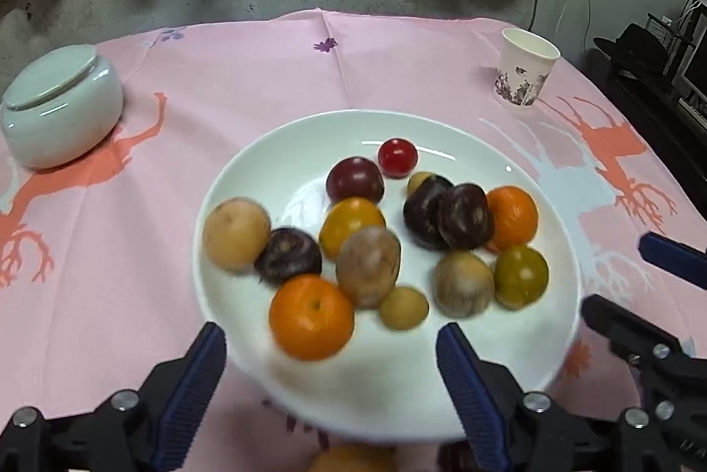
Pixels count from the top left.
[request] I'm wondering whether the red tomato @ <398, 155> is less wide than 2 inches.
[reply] Yes.
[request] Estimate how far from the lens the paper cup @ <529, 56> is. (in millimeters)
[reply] About 325 millimeters.
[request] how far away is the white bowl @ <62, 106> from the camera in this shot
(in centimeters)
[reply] About 25.4 centimeters.
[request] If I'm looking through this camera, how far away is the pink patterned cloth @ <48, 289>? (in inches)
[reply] About 8.2 inches.
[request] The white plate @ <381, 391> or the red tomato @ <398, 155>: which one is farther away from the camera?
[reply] The red tomato.
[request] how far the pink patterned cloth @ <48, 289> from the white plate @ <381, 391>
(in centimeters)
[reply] About 23.5 centimeters.
